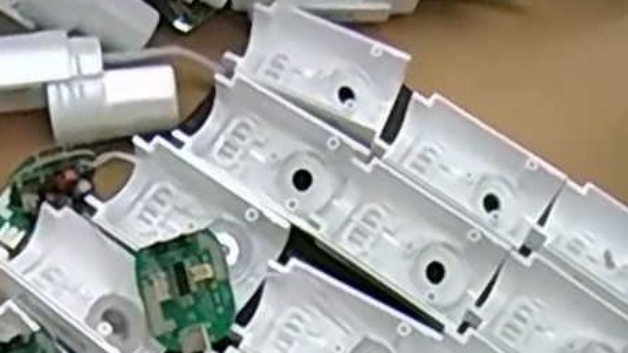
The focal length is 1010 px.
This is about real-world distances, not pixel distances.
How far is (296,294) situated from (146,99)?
8.5 centimetres

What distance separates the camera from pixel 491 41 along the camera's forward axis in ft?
1.302

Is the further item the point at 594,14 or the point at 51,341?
the point at 594,14

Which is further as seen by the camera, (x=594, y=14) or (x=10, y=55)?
(x=594, y=14)

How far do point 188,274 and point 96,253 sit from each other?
40mm

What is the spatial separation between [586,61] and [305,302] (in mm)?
159

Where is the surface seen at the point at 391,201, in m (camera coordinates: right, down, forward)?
(0.026, 0.008, 0.340)

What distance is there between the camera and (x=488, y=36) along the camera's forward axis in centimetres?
39.7

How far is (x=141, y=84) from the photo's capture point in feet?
1.131

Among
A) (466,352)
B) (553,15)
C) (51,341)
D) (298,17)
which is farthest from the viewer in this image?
(553,15)

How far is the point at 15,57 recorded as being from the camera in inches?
13.14

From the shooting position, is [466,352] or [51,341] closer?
[51,341]

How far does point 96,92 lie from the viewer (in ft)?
1.113

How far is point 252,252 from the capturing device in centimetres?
32.9

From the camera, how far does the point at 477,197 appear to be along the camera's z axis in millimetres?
339

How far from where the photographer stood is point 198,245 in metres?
0.304

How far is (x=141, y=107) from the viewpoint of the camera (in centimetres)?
34.5

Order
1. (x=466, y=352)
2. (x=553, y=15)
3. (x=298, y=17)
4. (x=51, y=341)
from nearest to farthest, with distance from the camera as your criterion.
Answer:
(x=51, y=341)
(x=466, y=352)
(x=298, y=17)
(x=553, y=15)

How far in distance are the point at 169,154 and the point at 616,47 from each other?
7.35 inches

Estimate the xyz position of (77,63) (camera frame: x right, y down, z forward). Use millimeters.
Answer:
(-80, -38, 338)

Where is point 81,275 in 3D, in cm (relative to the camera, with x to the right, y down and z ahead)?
(-7.6, 3.2, 32.7)

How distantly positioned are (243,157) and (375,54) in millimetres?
59

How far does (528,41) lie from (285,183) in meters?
0.125
